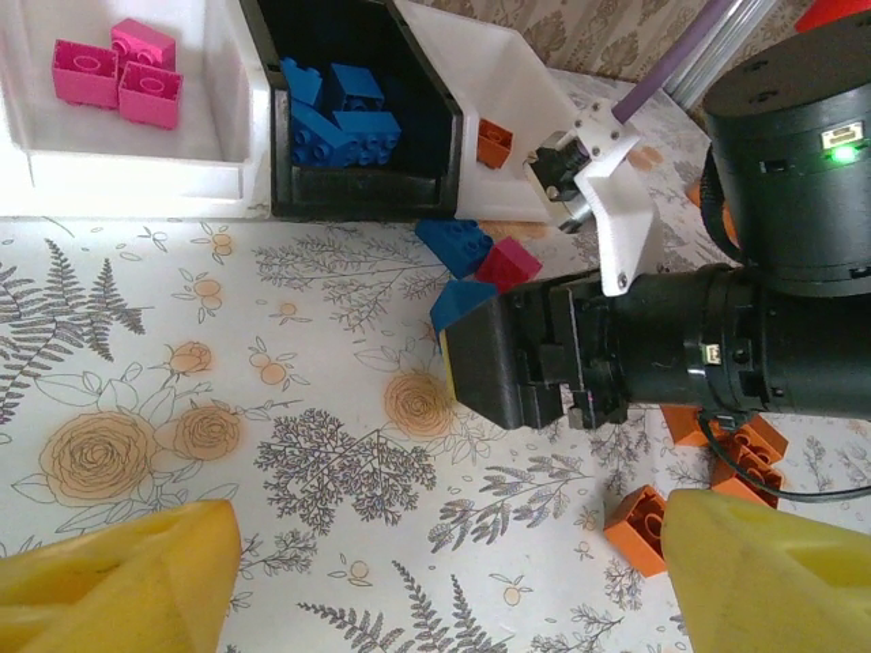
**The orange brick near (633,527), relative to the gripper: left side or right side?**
Right

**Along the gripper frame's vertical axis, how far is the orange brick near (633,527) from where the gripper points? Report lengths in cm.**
Down 14.2 cm

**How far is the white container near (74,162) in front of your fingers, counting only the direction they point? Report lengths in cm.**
18.0 cm

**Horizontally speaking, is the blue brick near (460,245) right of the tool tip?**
Yes

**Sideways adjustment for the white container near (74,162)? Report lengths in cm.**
Left 17.1 cm

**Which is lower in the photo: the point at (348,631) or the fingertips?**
The point at (348,631)

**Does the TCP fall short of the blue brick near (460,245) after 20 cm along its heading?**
Yes

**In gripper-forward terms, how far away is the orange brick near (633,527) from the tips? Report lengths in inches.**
5.2 in

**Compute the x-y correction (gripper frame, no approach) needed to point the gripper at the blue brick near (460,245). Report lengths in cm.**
Right 1.1 cm / down 3.3 cm

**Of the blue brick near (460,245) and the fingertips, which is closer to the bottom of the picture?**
The fingertips

